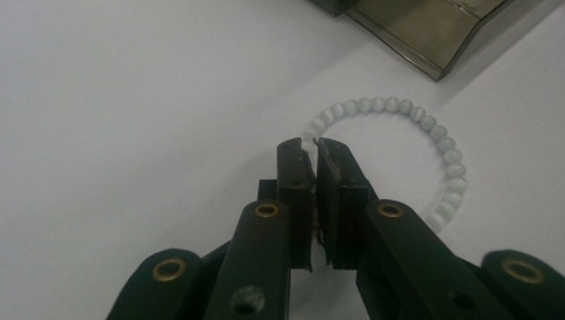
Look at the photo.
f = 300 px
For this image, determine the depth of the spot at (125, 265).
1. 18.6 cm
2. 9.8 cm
2.
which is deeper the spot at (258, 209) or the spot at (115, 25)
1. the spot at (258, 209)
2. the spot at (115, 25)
2.
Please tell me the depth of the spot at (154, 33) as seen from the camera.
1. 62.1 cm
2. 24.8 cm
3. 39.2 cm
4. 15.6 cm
4.
